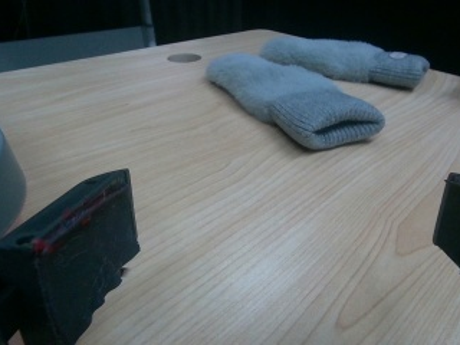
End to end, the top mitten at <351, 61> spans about 0.212 m.
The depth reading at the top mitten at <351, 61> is 0.393 m.
